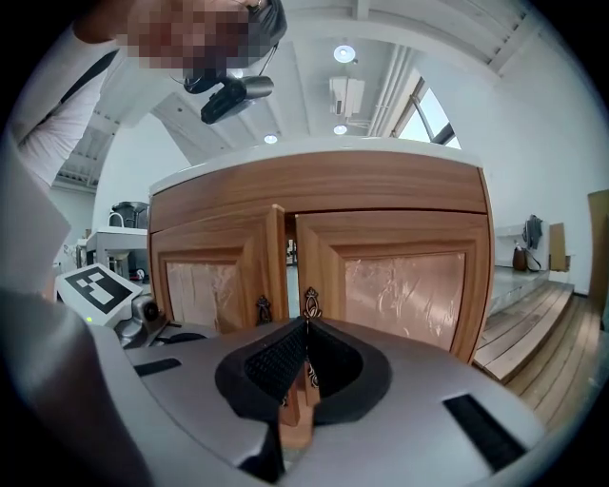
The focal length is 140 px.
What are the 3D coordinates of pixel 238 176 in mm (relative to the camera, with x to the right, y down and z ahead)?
(-98, -99, 187)

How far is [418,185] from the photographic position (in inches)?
6.15

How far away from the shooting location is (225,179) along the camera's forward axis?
190 millimetres

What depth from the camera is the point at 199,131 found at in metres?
5.33

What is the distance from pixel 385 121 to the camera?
406.9cm

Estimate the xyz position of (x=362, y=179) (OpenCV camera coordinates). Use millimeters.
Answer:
(72, -83, 167)

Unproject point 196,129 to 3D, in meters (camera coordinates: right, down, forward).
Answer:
(-5.672, -5.960, 5.151)

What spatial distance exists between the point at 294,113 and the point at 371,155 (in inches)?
316.77

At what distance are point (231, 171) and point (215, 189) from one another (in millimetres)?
38

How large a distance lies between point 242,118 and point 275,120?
163.7 cm

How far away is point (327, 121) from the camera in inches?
225.89

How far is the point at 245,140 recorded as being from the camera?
675.7 centimetres

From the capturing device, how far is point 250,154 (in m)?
0.18

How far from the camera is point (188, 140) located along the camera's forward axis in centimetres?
559.5

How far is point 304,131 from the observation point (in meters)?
6.61

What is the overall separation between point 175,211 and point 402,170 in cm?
37.6
